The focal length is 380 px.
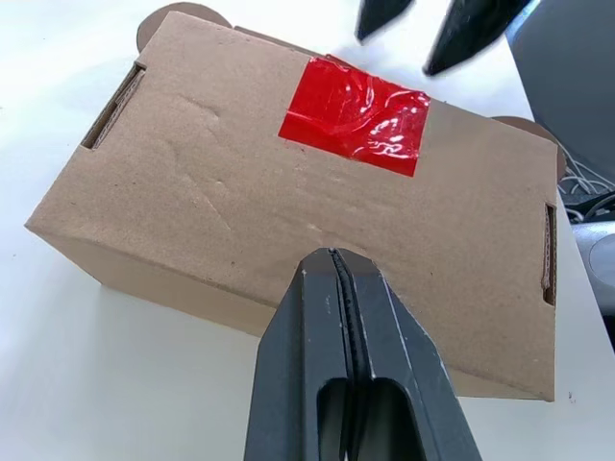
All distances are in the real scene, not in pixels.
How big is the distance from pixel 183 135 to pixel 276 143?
2.8cm

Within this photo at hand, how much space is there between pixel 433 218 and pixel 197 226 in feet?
0.222

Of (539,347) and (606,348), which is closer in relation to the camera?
(539,347)

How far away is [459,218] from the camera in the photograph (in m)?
0.114

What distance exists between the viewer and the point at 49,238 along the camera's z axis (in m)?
0.099

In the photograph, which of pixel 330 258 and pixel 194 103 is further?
pixel 194 103

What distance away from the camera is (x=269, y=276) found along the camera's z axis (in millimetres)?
99

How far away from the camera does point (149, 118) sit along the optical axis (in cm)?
11.3

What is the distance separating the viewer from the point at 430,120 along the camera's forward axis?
0.128 m

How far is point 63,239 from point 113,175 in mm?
21

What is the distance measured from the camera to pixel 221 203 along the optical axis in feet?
0.343

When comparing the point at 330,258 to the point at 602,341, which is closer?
the point at 330,258

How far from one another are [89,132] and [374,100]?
8.8cm

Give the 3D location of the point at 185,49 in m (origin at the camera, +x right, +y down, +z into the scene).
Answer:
(-0.041, -0.062, 0.127)

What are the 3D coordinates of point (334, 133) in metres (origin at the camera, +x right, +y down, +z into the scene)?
(0.009, -0.031, 0.119)

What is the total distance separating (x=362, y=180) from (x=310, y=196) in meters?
0.017

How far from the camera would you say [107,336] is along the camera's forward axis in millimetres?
127

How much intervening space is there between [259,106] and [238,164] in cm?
2.3

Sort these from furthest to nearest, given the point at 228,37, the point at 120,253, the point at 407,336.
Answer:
the point at 228,37 > the point at 120,253 > the point at 407,336

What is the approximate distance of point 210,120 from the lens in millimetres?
115

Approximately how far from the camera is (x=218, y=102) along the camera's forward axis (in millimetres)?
118

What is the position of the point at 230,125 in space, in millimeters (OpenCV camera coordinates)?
(-24, -32, 115)

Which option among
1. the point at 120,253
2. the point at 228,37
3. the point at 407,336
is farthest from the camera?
the point at 228,37
